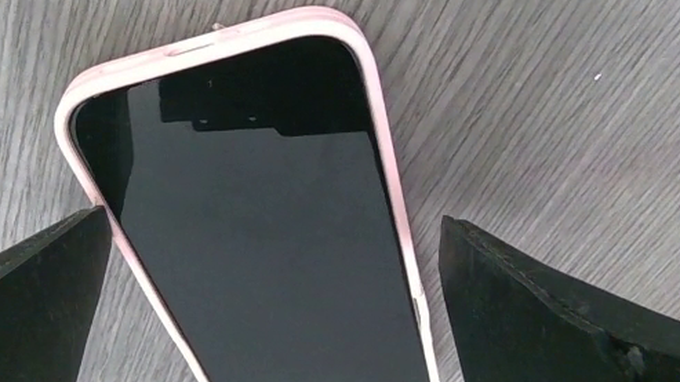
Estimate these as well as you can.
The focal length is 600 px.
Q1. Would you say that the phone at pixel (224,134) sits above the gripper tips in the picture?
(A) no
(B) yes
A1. B

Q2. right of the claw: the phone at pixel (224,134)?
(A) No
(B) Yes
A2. A

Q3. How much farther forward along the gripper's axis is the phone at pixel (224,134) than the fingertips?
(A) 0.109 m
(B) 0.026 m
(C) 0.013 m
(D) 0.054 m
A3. C

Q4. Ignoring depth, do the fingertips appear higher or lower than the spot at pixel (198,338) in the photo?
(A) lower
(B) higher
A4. B

